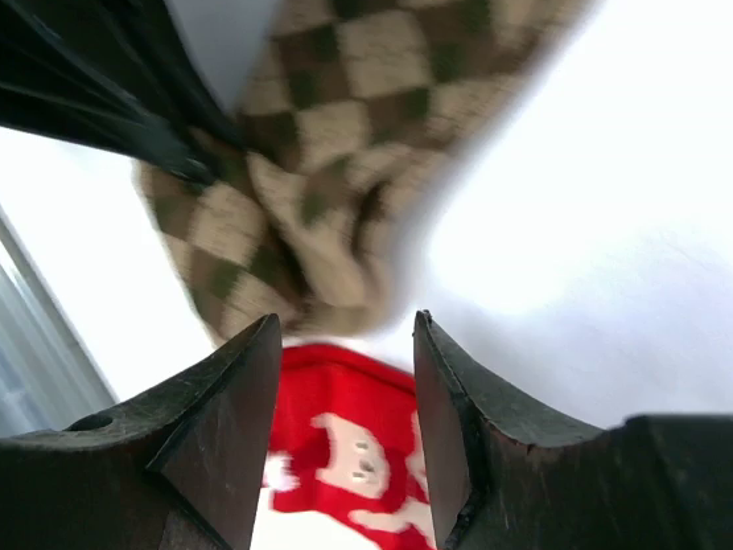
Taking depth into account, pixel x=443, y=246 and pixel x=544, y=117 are 0.055 m apart.
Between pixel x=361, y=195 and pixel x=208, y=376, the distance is 0.081 m.
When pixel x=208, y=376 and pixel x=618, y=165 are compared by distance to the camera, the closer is pixel x=208, y=376.
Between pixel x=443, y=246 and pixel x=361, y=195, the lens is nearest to pixel x=361, y=195.
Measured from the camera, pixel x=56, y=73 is 0.147 m away.
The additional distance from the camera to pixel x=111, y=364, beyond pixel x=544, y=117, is 0.130 m.
